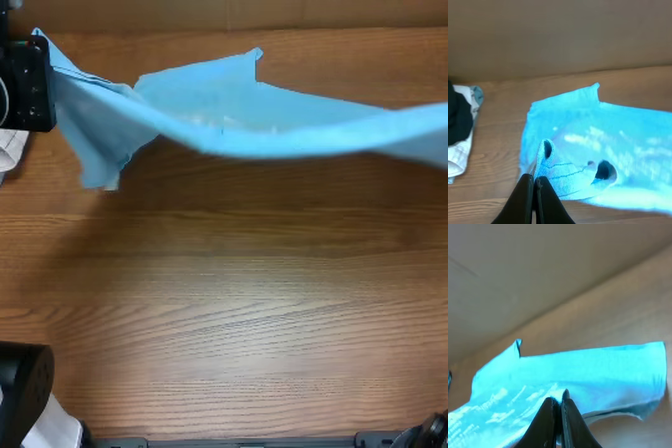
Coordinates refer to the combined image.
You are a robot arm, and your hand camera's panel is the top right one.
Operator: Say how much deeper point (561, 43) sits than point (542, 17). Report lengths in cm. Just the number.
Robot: 10
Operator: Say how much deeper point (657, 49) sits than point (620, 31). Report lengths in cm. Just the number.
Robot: 11
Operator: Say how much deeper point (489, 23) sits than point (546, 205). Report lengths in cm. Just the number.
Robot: 38
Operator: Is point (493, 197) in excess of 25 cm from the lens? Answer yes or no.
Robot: yes
